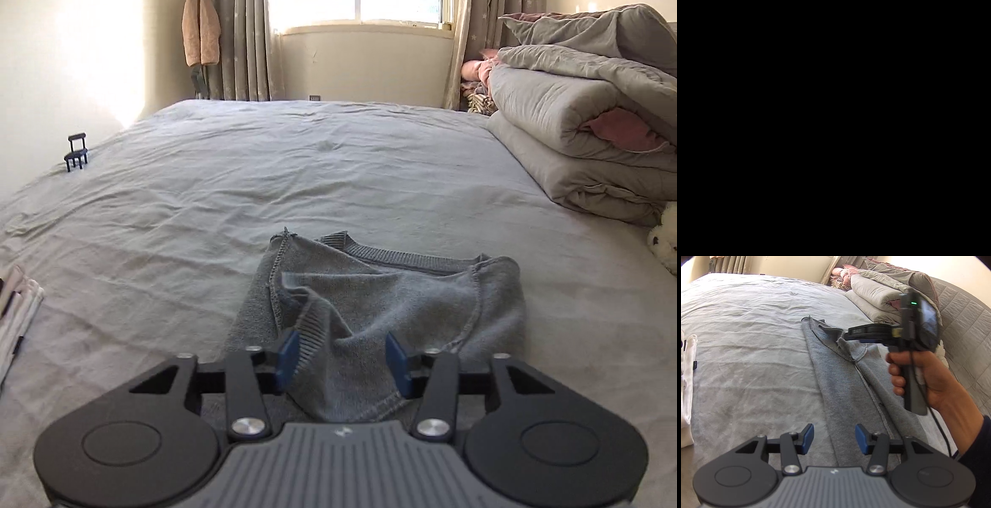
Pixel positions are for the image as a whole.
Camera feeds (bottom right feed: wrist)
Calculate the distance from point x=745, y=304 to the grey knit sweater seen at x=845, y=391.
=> Approximately 49.8 cm.
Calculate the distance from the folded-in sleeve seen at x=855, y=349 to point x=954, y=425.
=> Approximately 30.0 cm.
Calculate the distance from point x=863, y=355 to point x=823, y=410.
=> Approximately 21.1 cm.
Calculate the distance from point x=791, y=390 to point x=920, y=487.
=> Approximately 22.3 cm.
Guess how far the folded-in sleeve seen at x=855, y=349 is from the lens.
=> Close to 37.4 cm.
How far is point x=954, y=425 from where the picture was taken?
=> That's 15.5 cm.
